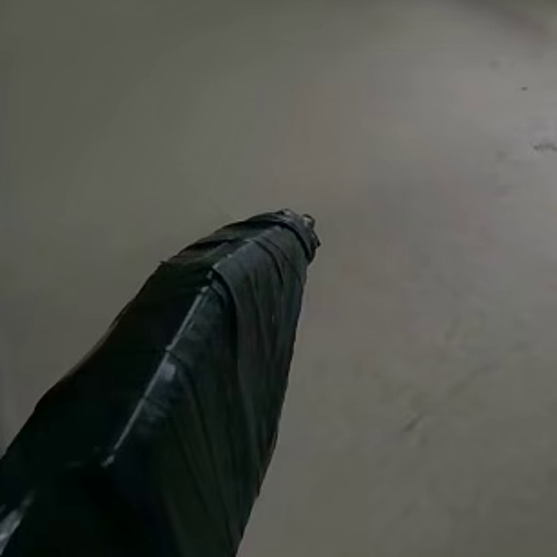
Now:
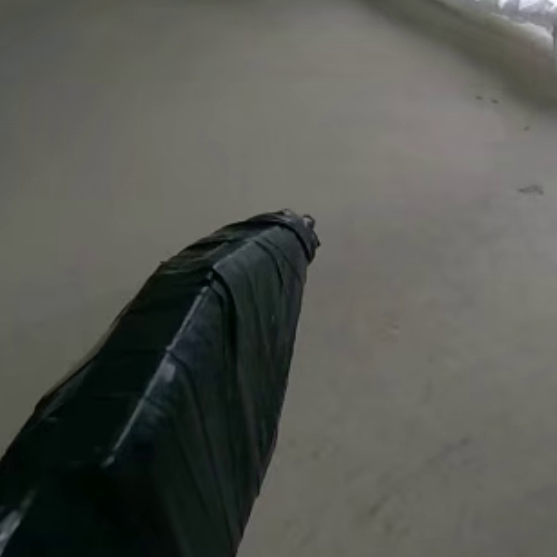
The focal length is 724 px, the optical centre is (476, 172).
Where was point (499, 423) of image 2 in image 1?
[520, 350]
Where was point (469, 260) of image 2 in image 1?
[487, 207]
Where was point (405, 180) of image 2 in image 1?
[426, 136]
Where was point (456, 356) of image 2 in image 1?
[478, 292]
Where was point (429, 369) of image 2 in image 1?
[454, 303]
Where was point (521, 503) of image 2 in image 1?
[541, 418]
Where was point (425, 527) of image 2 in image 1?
[455, 438]
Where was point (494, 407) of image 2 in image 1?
[515, 336]
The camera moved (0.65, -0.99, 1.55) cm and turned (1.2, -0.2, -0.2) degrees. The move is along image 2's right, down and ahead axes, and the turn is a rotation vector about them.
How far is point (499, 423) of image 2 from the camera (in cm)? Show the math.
Match in image 1: (520, 350)
Lens distortion: small
Without the rotation = (520, 350) rotated by (-1.2, 0.2, 0.2) degrees = (522, 366)
Disparity in y = 366 - 423 = -57 px
Pixels from centre = 366 - 172 = 194 px
Depth = (focal length × move down - pixels from centre × move ahead) / disparity = (724 × (-0.99) - 194 × 1.55) / (-57) = (-716.76 - 300.7) / (-57) = -1017.46 / (-57) = 17.9 cm
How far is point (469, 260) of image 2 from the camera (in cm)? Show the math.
Match in image 1: (487, 207)
Lens distortion: small
Without the rotation = (487, 207) rotated by (-1.2, 0.2, 0.2) degrees = (489, 222)
Disparity in y = 222 - 260 = -38 px
Pixels from centre = 222 - 172 = 50 px
Depth = (focal length × move down - pixels from centre × move ahead) / disparity = (724 × (-0.99) - 50 × 1.55) / (-38) = (-716.76 - 77.5) / (-38) = -794.26 / (-38) = 20.9 cm
